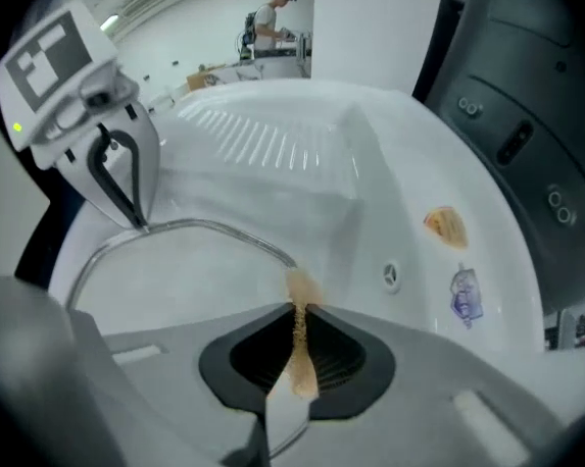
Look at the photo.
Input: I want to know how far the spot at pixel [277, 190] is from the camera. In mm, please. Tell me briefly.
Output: Looks like 181 mm.
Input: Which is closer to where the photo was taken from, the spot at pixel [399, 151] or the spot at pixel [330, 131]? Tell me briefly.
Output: the spot at pixel [399, 151]
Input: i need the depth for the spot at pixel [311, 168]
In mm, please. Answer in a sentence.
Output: The depth is 194 mm.
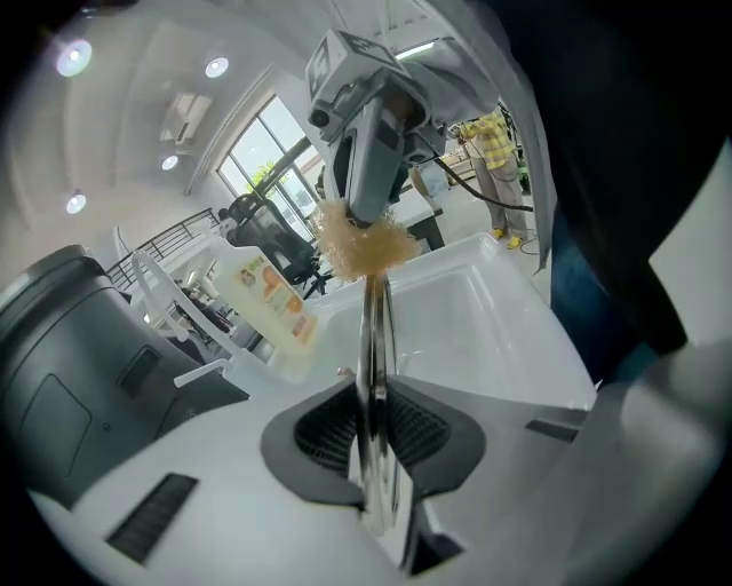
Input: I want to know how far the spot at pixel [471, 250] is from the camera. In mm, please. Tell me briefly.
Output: Looks like 282 mm.
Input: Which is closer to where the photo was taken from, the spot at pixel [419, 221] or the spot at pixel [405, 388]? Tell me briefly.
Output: the spot at pixel [405, 388]
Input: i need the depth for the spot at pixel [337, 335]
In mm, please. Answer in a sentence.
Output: The depth is 378 mm.
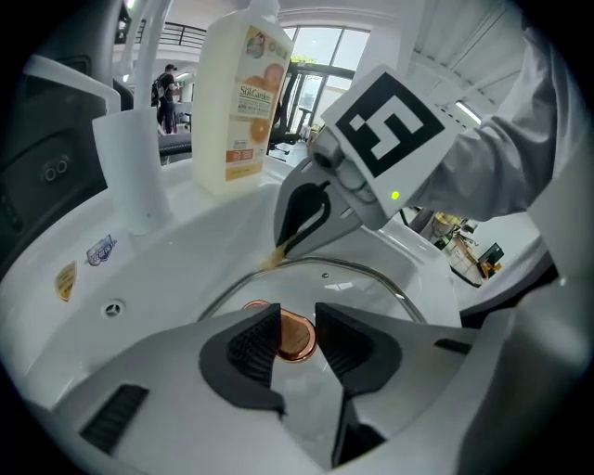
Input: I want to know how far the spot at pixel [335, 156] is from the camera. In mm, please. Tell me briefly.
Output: Looks like 94 mm.
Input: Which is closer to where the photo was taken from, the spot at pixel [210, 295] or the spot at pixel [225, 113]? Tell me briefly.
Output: the spot at pixel [225, 113]
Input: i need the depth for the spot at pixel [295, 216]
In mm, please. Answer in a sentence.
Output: The depth is 168 mm.
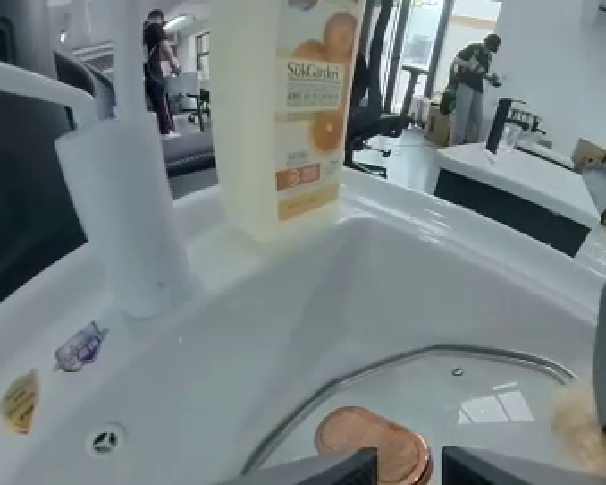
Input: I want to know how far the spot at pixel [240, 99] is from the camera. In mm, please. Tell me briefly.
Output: Looks like 192 mm.
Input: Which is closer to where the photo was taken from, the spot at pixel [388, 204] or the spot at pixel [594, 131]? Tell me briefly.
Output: the spot at pixel [388, 204]
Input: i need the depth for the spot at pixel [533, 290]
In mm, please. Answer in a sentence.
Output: The depth is 171 mm.
